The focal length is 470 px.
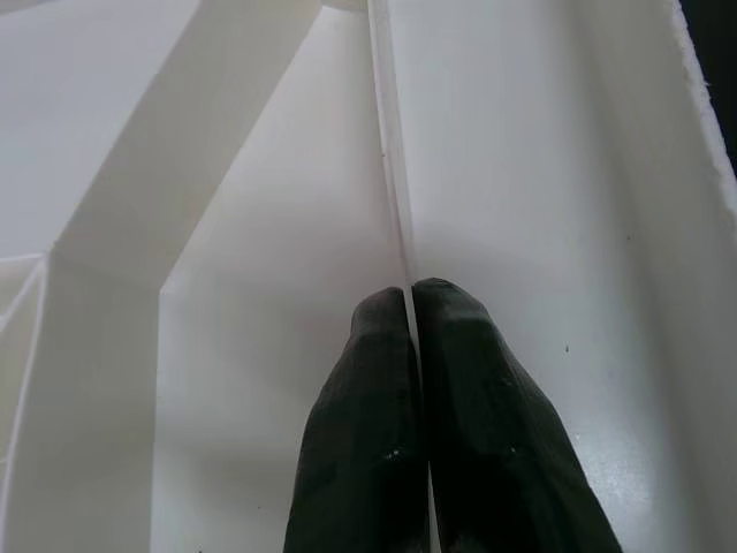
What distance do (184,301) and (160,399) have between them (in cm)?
3.0

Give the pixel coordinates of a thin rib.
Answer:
(392, 173)

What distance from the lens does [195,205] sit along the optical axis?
0.153 m

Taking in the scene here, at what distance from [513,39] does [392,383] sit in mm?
126

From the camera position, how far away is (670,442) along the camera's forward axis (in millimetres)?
97

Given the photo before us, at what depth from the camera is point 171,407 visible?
5.35 inches

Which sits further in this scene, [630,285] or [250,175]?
[250,175]

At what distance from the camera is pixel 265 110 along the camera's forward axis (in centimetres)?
16.2

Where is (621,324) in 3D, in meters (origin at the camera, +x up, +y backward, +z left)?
(-0.011, -0.111, -0.059)

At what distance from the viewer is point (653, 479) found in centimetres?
9.6

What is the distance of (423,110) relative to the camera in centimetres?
14.6

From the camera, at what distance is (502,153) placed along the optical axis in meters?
0.136

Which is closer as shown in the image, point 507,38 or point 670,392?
point 670,392

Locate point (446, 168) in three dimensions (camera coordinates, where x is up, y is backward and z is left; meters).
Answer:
(0.032, -0.138, -0.022)

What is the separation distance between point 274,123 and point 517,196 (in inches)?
3.32

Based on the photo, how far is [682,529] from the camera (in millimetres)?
93

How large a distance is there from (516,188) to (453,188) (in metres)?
0.017
